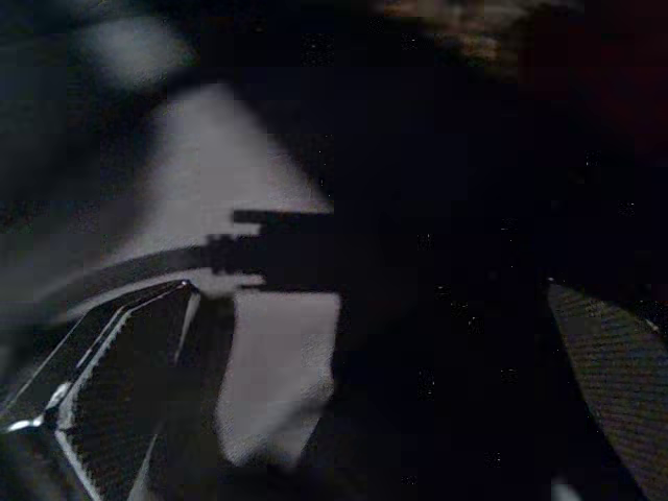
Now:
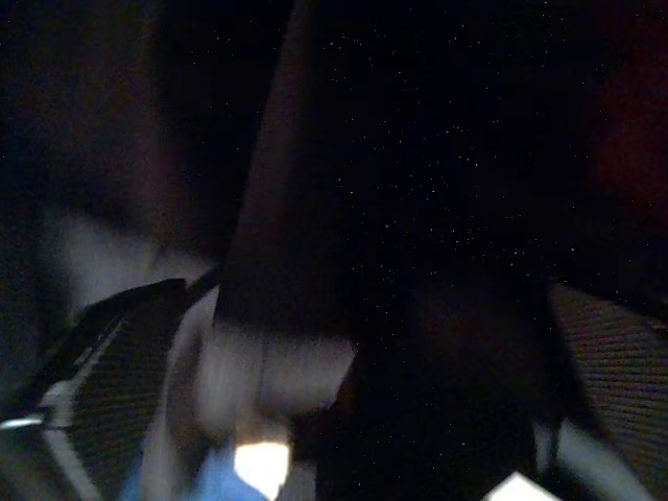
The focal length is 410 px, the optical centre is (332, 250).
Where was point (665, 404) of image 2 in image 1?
on the gripper
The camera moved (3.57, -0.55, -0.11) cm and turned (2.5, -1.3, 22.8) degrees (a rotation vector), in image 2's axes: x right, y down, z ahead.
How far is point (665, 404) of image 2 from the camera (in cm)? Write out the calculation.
Same point in image 1: it moves with the camera, so can't triangulate
Depth ≈ 6.7 cm
